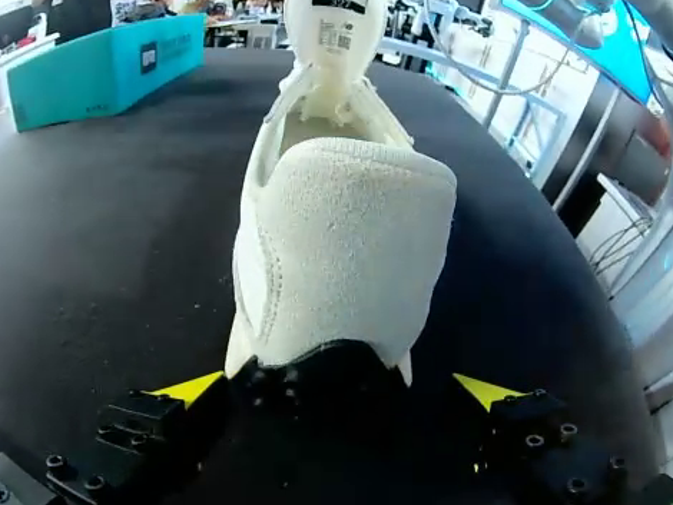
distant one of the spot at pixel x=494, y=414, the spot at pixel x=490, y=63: spot at pixel x=490, y=63
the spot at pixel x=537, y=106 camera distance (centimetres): 237.7
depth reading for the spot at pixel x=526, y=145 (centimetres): 269.6
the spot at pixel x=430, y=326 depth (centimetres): 18.1
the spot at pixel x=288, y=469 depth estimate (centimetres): 11.0
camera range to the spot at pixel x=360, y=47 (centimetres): 14.5
